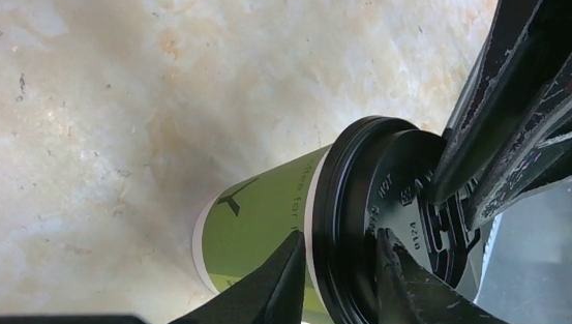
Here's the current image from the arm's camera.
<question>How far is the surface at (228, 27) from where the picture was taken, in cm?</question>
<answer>around 26.9 centimeters</answer>
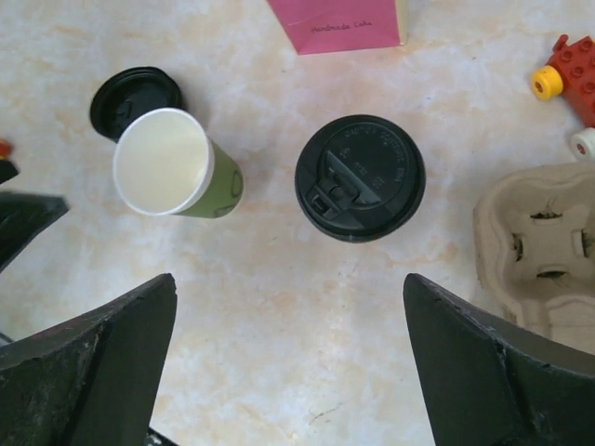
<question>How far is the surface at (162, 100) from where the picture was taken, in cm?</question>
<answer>around 42.9 centimeters</answer>
